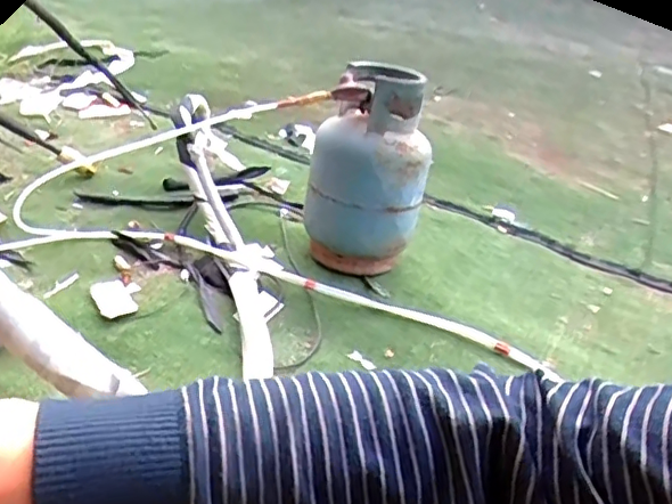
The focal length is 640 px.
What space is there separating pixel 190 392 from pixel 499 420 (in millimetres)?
137

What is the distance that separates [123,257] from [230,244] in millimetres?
231

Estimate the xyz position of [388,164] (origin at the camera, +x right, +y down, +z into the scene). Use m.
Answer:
(0.108, -0.178, 1.313)

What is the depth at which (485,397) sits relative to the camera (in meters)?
0.295

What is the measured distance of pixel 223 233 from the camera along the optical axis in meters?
1.474

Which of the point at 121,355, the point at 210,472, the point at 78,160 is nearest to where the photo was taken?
the point at 210,472

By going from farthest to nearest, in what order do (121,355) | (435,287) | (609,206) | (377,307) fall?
(609,206) > (435,287) > (377,307) > (121,355)

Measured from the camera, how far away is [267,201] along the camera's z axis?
167.9 centimetres

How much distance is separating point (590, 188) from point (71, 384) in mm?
1908

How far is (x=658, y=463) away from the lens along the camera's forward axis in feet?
0.825

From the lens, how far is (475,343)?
123.4 cm

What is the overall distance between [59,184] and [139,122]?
472 mm

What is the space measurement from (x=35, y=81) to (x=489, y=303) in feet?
6.453

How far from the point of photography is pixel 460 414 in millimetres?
286

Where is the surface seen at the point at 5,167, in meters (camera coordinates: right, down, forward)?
(-0.888, -0.228, 1.727)

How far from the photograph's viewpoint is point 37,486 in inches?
9.70

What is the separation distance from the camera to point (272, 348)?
120.8 cm

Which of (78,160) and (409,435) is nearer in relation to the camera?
(409,435)

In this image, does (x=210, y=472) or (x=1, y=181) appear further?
(x=1, y=181)

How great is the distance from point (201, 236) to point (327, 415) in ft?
4.156

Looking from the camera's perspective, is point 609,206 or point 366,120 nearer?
point 366,120

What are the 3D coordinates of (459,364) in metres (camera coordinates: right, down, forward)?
(0.233, 0.211, 1.212)

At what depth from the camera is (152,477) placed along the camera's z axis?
262 mm
